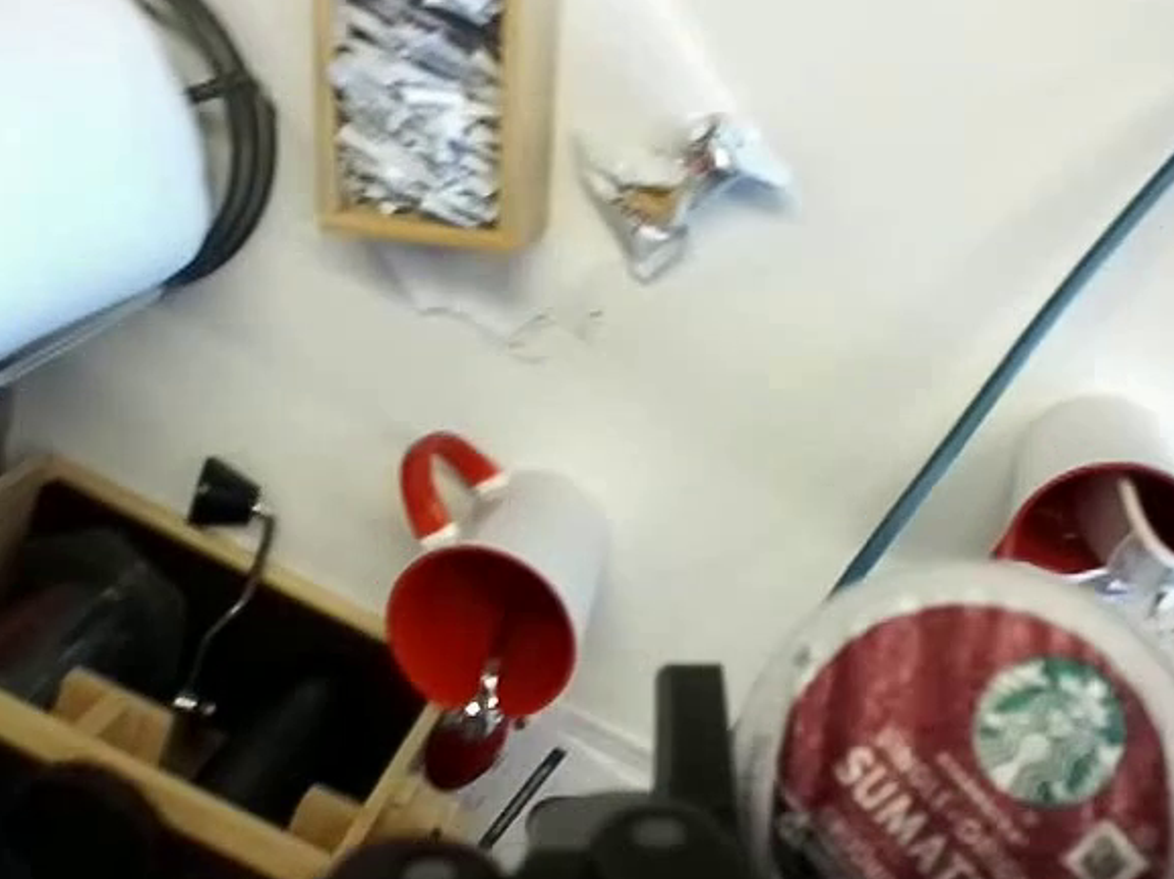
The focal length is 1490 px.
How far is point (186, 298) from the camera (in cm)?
74.4
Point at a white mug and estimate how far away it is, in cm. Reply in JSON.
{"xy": [489, 603], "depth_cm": 71.0}
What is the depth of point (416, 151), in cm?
63.3
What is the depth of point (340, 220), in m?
0.66
